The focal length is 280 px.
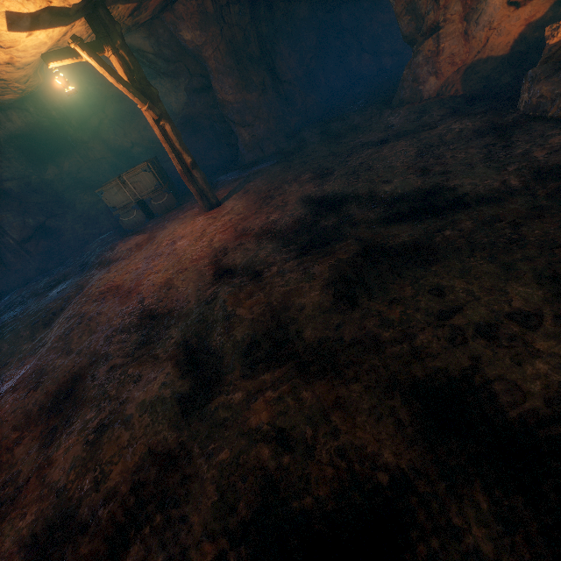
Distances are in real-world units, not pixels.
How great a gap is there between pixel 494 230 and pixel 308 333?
7.53ft

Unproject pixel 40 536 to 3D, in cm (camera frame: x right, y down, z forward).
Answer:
(-210, 224, 246)

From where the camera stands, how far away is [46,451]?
3.25 m

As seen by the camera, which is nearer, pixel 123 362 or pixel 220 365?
pixel 220 365

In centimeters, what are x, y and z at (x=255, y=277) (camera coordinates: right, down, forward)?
(-38, -5, 424)

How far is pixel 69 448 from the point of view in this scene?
3.06 m

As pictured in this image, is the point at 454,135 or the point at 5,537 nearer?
the point at 5,537

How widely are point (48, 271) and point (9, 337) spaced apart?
593 cm

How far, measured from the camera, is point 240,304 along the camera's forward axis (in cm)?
376

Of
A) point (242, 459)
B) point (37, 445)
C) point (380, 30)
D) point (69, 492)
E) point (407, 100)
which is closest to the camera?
point (242, 459)

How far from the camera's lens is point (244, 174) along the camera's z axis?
9.79m

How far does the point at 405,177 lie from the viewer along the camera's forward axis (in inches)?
183

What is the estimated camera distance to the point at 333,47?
14719mm

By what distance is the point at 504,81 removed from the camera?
6102 mm

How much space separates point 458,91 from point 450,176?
4281 mm

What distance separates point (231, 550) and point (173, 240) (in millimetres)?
6730

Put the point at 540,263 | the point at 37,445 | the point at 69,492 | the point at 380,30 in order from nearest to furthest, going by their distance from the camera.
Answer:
1. the point at 540,263
2. the point at 69,492
3. the point at 37,445
4. the point at 380,30

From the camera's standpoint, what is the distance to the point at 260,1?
32.4 ft

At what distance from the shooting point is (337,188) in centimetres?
546

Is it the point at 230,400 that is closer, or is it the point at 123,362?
the point at 230,400

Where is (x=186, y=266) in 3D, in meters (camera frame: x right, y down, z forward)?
(-1.91, -0.29, 5.70)

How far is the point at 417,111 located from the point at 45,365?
9582mm

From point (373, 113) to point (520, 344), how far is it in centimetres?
876
